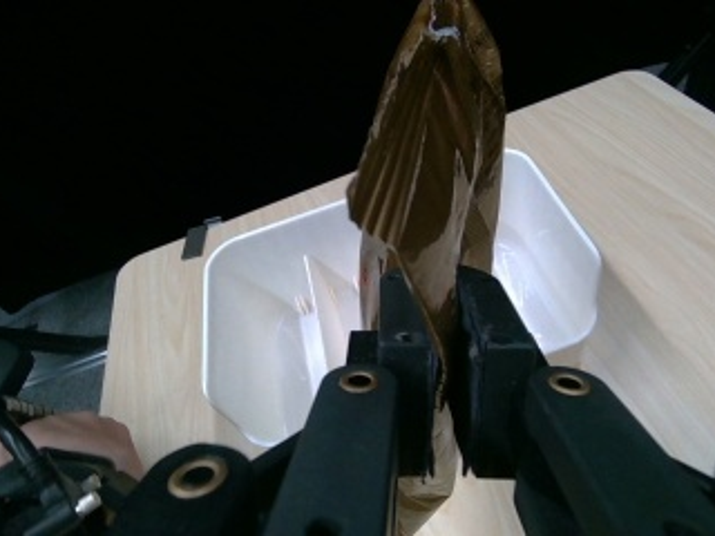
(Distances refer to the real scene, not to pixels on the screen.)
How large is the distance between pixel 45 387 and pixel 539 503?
1.596m

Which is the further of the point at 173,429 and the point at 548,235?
the point at 173,429

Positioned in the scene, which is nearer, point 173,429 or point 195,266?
point 173,429

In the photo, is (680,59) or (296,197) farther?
(680,59)

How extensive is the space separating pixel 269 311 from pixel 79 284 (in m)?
1.388

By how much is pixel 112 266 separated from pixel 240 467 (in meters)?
1.419

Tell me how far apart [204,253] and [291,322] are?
0.155 metres

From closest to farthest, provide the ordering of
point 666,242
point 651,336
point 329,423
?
1. point 329,423
2. point 651,336
3. point 666,242

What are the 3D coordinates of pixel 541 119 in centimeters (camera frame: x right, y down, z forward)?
(19.4, -15.6, 49.7)

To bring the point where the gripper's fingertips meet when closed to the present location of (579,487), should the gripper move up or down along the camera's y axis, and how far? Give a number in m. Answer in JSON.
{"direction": "down", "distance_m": 0.016}

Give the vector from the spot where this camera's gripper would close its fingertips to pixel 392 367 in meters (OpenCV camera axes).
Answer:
(-0.010, 0.007, -0.034)

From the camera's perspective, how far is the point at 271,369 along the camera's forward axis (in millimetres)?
365

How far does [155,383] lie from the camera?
1.346 ft

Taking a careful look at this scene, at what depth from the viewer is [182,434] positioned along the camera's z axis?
37.1 centimetres

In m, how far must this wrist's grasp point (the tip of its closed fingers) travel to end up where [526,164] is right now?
0.247

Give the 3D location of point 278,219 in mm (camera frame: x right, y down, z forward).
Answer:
(-81, -49, 504)

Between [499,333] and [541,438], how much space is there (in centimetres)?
1.8

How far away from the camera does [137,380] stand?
0.416 meters

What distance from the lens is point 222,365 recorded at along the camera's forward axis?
0.990 feet

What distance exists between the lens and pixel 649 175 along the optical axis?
16.08 inches

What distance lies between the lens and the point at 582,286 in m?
0.290

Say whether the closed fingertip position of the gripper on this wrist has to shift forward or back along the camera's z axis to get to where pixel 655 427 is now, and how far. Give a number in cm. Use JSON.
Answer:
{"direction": "forward", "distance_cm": 16.8}

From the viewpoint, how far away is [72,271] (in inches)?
51.57

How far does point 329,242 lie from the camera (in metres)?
0.367

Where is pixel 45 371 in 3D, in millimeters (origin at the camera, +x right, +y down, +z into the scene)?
(-865, 289, 1390)

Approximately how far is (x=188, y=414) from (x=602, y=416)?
0.370 m

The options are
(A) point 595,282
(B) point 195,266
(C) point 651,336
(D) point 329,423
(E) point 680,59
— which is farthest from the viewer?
(E) point 680,59
